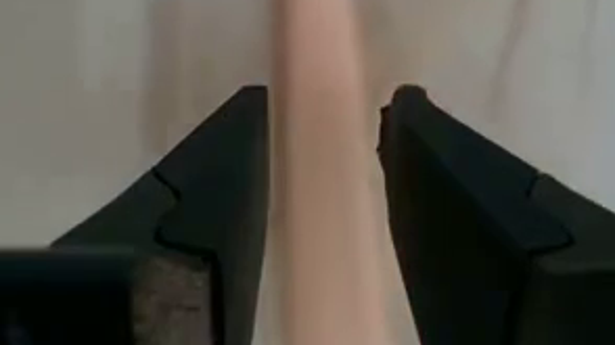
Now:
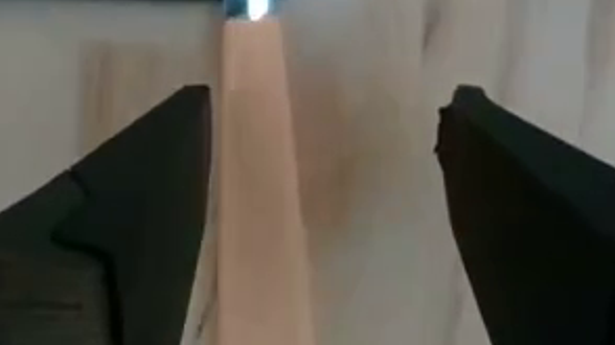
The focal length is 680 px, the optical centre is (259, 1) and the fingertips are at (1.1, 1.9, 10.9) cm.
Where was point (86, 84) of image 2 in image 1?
[149, 12]
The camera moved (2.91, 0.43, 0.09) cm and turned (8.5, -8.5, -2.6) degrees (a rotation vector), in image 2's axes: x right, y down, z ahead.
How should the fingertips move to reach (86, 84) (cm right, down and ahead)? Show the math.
Same point in image 1: (149, 12)
Lens distortion: small
Corrected for the turn = (149, 12) rotated by (-8.5, 8.5, 2.6) degrees = (248, 110)
Parallax in x = 248 - 86 = 162 px
Pixels from centre = 248 - 259 = -11 px
Depth = (focal length * move right - pixels from centre * move ahead) / parallax = (680 * 2.91 - (-11) * 0.09) / 162 = (1978.8 - (-0.99)) / 162 = 1979.79 / 162 = 12.2 cm
Right of the camera = (x - centre x) * depth / focal length = (86 - 259) * 12.2 / 680 = -3.1 cm
Down from the camera = (y - centre y) * depth / focal length = (84 - 1) * 12.2 / 680 = 1.5 cm
From the fingertips = (right, down, depth) - fingertips = (-3.1, 1.5, 12.2) - (1.1, 1.9, 10.9) = (-4.2, -0.4, 1.3) cm
Is that point where the fingertips would close? maybe
